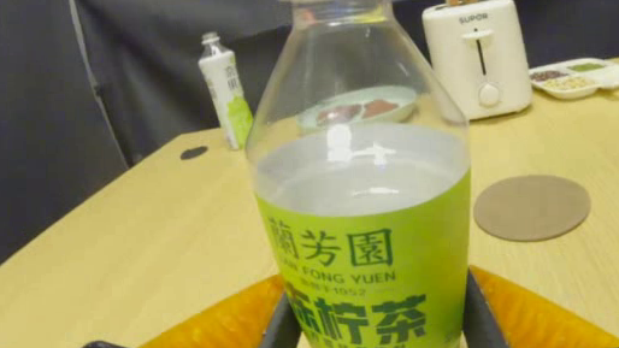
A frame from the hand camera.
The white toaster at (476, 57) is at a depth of 40.5 centimetres.
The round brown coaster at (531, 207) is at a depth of 26.0 centimetres.
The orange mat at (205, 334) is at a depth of 11.0 centimetres.
